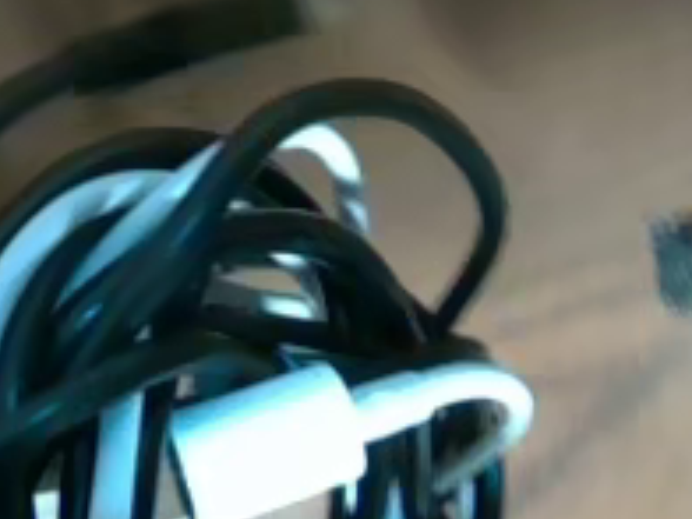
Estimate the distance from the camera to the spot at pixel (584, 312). about 25.3 cm
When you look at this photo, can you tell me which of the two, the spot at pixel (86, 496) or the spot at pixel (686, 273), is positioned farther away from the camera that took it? the spot at pixel (686, 273)
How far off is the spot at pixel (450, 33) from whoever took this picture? about 22.5 cm
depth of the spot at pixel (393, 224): about 22.6 cm
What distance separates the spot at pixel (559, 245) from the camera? about 24.6 cm
